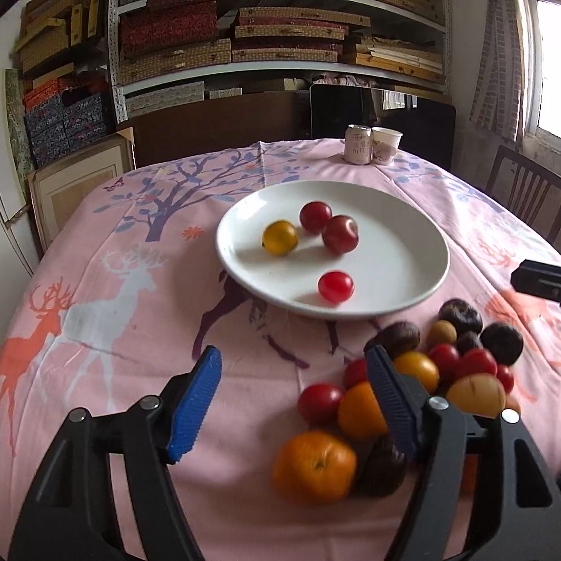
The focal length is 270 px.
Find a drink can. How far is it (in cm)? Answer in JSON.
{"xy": [358, 144], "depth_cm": 53.1}
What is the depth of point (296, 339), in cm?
21.6
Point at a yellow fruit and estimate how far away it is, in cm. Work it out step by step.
Pixel: (279, 237)
Endpoints: (265, 249), (294, 227)
Size in pixels = √((294 - 265)² + (249 - 227)²) = 36 px
Actual size ≈ 3.8 cm
Distance = focal length × actual size / size in pixels = 270 × 3.8 / 36 = 28.5 cm
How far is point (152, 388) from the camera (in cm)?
17.6
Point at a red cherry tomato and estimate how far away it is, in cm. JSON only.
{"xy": [335, 286], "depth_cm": 22.3}
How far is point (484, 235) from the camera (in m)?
0.34
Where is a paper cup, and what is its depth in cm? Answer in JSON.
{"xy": [386, 146], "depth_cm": 53.1}
